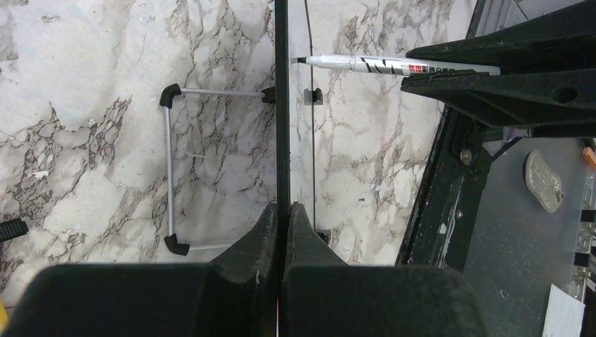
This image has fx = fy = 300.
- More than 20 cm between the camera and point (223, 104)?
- yes
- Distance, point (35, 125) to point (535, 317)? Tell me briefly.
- distance from point (35, 125) to point (535, 317) is roughly 83.1 cm
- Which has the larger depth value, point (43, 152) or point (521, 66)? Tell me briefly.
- Between point (43, 152) and point (521, 66), the greater distance from the camera belongs to point (43, 152).
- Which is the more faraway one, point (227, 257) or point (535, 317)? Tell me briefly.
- Of point (227, 257) and point (535, 317), the camera is farther from point (535, 317).
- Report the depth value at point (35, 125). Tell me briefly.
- Point (35, 125) appears at a camera distance of 23.8 cm.
